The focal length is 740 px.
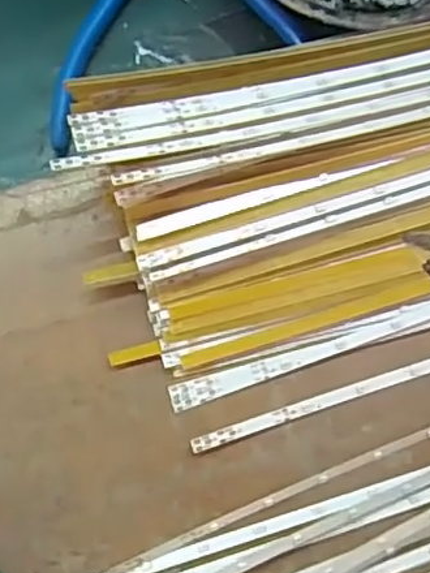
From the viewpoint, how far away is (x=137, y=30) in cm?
35.3

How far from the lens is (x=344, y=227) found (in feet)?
1.025

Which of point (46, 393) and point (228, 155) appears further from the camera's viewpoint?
point (46, 393)

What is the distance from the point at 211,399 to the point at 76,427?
61 millimetres

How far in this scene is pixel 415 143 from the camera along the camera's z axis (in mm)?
302

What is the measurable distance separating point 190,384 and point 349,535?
0.303 feet

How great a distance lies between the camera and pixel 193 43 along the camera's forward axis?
348mm

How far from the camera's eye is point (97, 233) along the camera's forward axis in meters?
0.331

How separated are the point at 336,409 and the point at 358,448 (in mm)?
19

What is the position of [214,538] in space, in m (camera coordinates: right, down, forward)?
(-0.001, 0.108, 0.314)

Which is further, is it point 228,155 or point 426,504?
point 426,504

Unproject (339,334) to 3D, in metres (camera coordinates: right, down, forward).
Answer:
(0.054, 0.021, 0.327)

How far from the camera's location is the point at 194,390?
322 mm

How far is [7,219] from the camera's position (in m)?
0.331

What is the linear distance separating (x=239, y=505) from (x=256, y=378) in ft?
0.182

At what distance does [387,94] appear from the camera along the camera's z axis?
30.1cm

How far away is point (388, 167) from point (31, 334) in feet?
0.551

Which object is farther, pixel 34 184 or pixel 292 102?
pixel 34 184

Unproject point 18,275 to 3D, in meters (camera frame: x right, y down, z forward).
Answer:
(-0.089, -0.005, 0.327)

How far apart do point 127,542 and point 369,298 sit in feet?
0.488

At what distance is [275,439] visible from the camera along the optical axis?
0.322 meters
